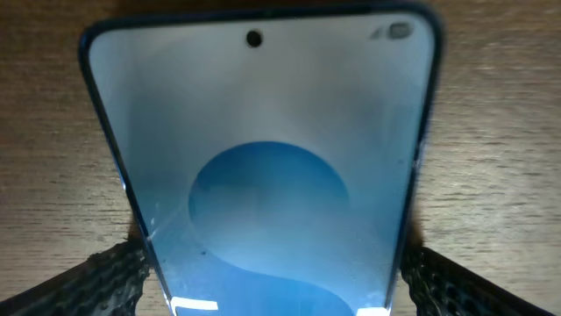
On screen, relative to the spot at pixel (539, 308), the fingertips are higher.
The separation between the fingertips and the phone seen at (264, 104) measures 55 mm.
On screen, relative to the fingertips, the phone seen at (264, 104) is higher.
